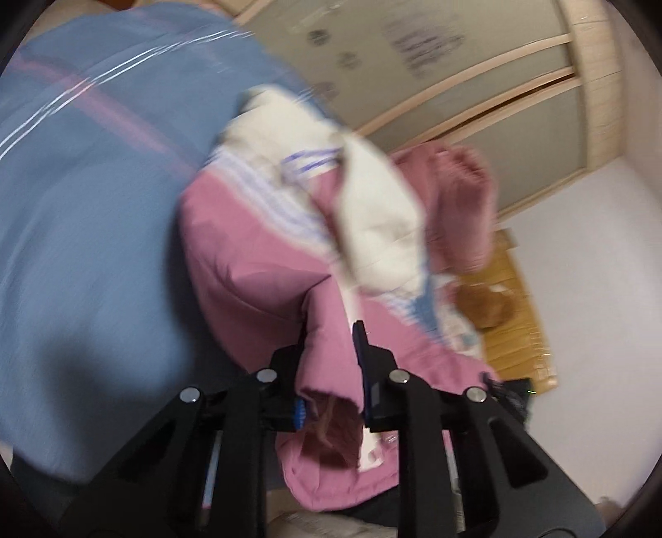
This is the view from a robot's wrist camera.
**How far does point (296, 61) lie from the point of view of this shot?
(A) 1502 mm
(B) 791 mm**
B

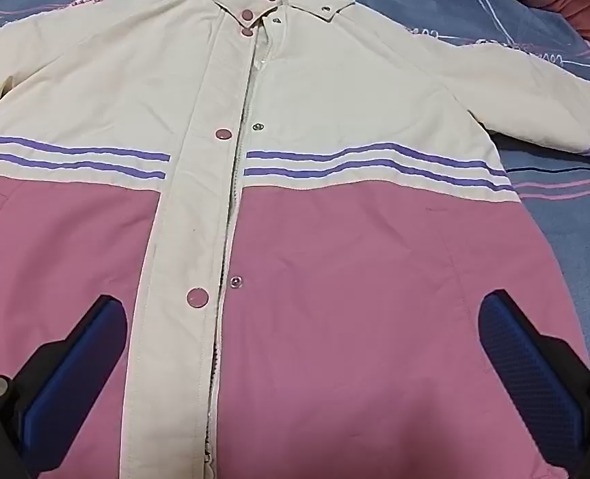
**How far does point (367, 386) lie from the point of view of this shot?
(A) 256 mm
(B) 483 mm
(C) 1711 mm
(D) 909 mm**
A

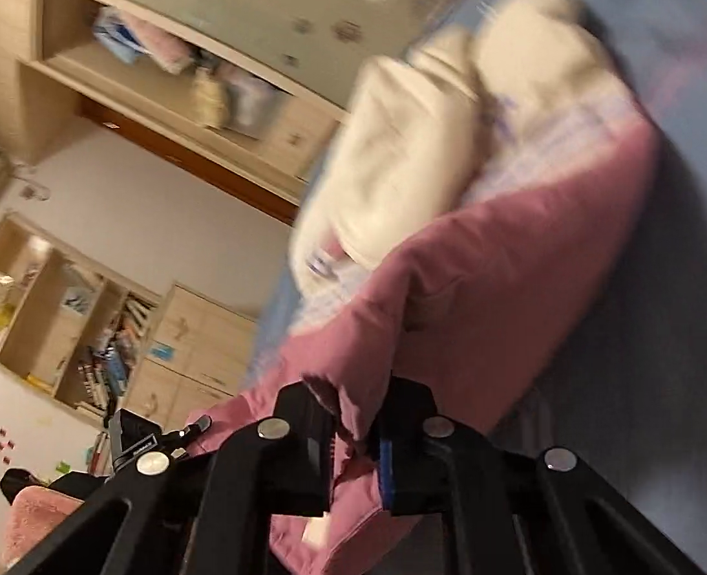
**How far does point (52, 268) lie from the point of view of this shot?
(A) 1849 mm
(B) 1057 mm**
A

